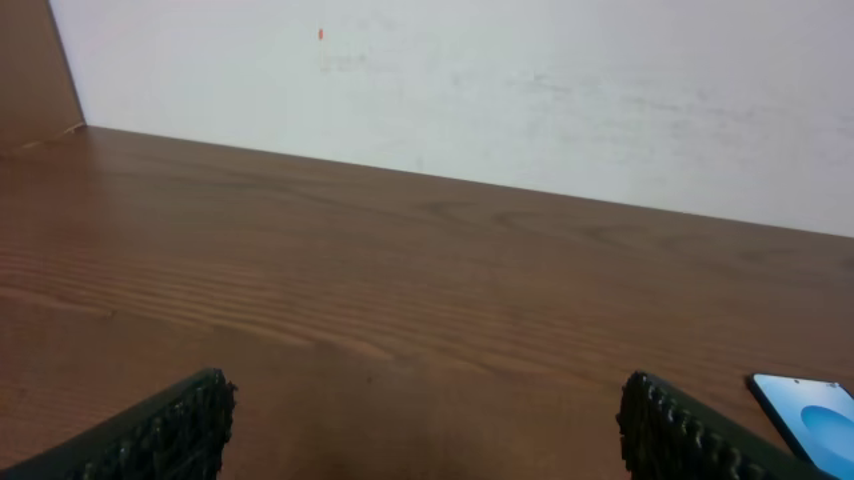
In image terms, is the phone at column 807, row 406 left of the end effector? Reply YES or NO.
NO
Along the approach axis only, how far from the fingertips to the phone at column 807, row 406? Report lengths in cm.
16.1 cm
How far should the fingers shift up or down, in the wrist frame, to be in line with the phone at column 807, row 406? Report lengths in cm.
17.7 cm down
